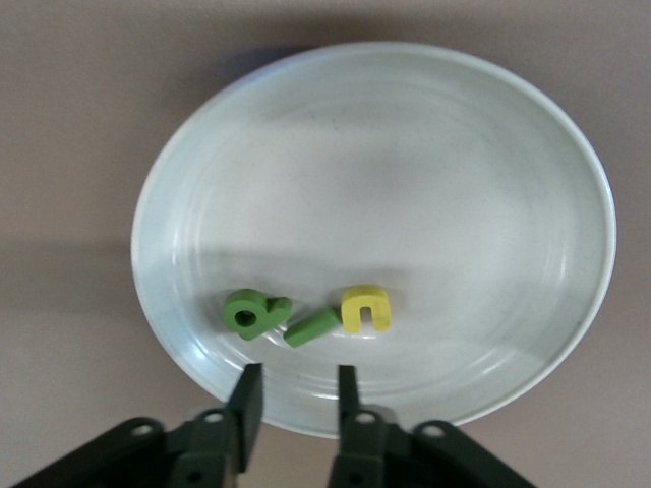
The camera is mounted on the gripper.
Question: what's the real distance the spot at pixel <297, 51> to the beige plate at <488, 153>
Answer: 3.3in

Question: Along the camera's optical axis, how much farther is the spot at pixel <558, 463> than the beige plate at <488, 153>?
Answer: 4.3in

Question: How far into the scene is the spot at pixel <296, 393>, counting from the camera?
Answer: 8.6in

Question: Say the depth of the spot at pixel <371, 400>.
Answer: 8.7in

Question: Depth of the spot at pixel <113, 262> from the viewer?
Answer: 7.6in

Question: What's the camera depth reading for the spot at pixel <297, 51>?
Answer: 5.7in

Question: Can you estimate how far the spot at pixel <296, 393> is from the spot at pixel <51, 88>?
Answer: 7.2in

